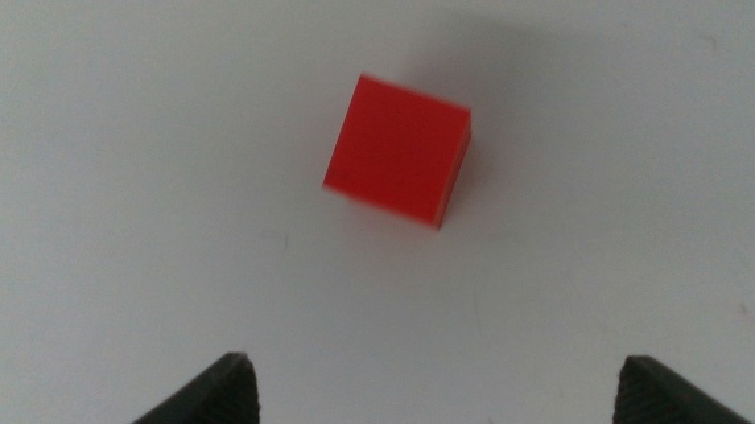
To aim the arm at the red cube, jog it 5 millimetres left and 25 millimetres up.
From where the picture was taken, the red cube is about 254 millimetres away.
